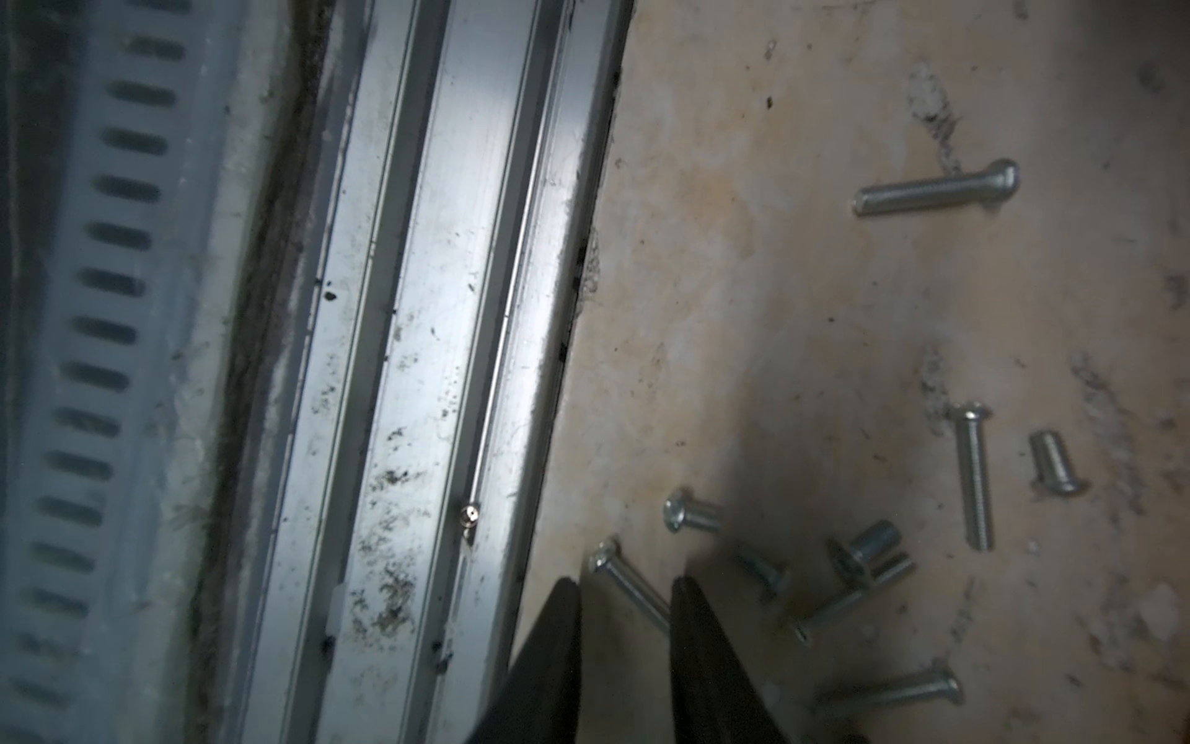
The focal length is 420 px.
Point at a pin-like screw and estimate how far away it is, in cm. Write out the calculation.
Pixel: (688, 513)
Edge pixels: (662, 509), (720, 510)
Apparent span = sqrt((720 - 662)^2 + (510 - 509)^2) = 58 px
Real span ≈ 1.4 cm
Depth = focal length * real span / apparent span = 420 * 1.4 / 58 = 10.1 cm
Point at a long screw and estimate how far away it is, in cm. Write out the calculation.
Pixel: (969, 414)
Edge pixels: (969, 402), (972, 547)
Apparent span = sqrt((972 - 969)^2 + (547 - 402)^2) = 145 px
Real span ≈ 3.3 cm
Depth = focal length * real span / apparent span = 420 * 3.3 / 145 = 9.6 cm
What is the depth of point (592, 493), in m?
0.106
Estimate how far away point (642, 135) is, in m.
0.105
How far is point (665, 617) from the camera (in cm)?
10.3
